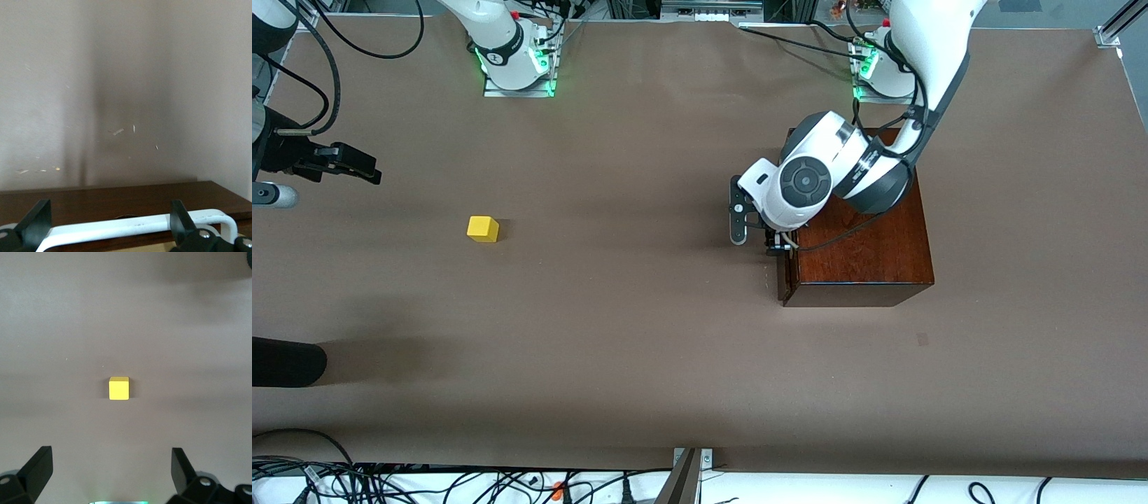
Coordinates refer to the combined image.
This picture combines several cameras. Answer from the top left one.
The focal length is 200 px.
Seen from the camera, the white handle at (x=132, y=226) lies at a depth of 15.7 centimeters.
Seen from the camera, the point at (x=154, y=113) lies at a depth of 31.4 centimeters.
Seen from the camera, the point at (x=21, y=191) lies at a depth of 27.6 centimeters.
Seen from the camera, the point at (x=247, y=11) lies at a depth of 33.9 centimeters.
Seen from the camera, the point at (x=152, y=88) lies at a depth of 31.0 centimeters.
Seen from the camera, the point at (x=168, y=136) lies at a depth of 32.3 centimeters.
